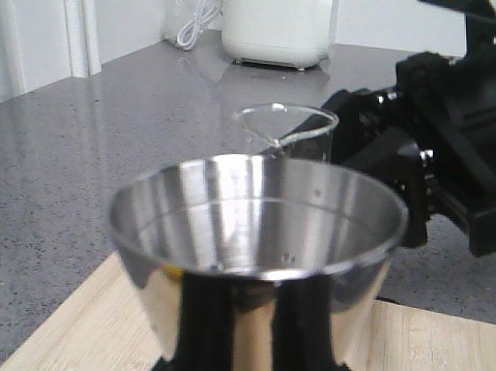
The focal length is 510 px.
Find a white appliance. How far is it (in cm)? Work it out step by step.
Pixel: (281, 31)
Opposite edges: (222, 35), (333, 35)
Apparent span = 333 − 222 = 111 px
Actual span ≈ 20.9 cm
Depth = focal length × actual span / apparent span = 510 × 20.9 / 111 = 96.0 cm
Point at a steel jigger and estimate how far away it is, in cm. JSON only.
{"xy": [256, 221], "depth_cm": 10.6}
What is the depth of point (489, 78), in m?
0.229
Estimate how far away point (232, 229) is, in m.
0.105
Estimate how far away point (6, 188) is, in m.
0.462
